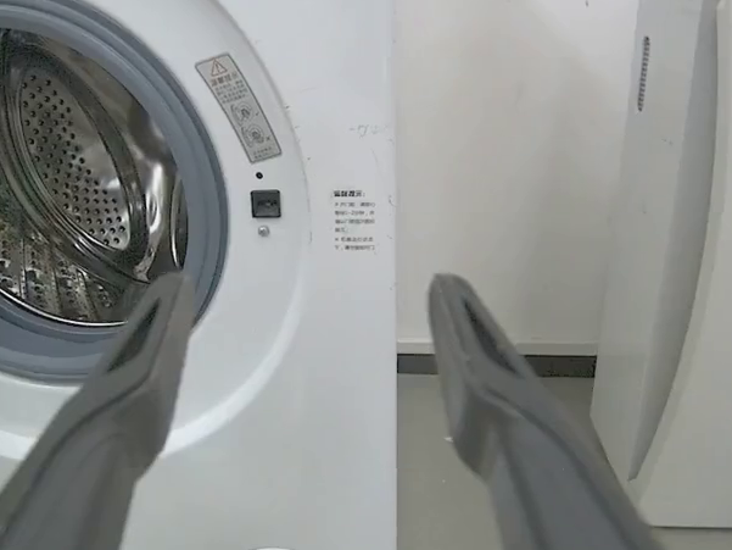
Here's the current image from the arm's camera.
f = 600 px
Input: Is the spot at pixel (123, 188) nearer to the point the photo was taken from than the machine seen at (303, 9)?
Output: No.
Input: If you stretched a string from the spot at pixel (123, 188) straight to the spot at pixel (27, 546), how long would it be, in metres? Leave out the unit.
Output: 0.851
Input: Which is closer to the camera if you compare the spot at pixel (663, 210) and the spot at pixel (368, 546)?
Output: spot at pixel (368, 546)
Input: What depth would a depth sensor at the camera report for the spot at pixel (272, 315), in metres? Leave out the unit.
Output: 0.489
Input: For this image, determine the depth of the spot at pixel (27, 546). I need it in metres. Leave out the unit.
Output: 0.061
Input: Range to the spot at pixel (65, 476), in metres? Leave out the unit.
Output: 0.069
